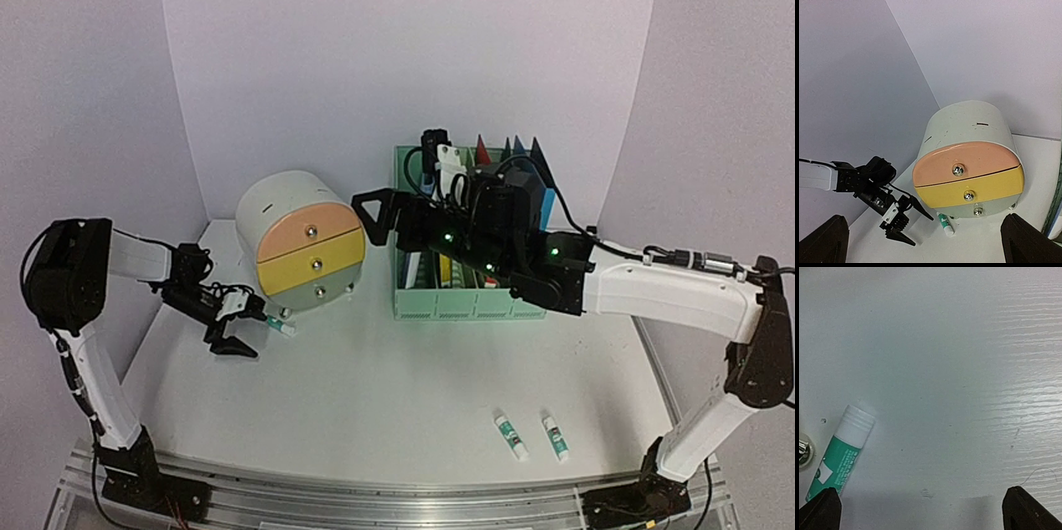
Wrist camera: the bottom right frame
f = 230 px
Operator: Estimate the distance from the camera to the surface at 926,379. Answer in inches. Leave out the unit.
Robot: 5.9
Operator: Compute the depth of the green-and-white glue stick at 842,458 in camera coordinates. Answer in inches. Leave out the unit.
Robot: 4.9
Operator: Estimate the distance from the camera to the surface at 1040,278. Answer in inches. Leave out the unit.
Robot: 6.3
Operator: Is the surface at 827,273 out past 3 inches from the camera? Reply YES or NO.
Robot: YES
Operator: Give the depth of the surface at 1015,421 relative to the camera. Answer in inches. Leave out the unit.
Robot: 5.2
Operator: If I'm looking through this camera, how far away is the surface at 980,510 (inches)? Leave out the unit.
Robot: 4.8
